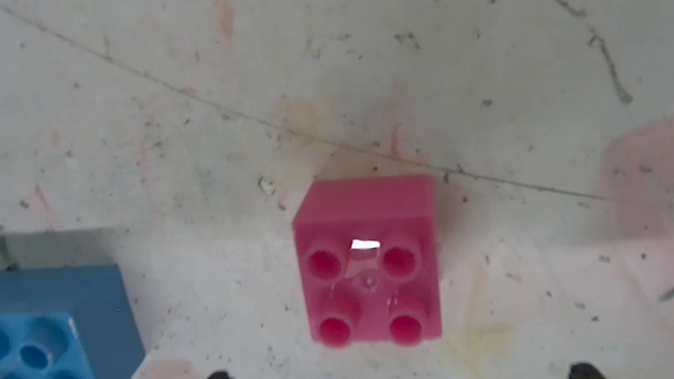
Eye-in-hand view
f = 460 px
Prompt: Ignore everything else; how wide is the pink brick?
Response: I'd estimate 30 millimeters.

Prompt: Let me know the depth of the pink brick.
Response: Looks like 104 millimeters.

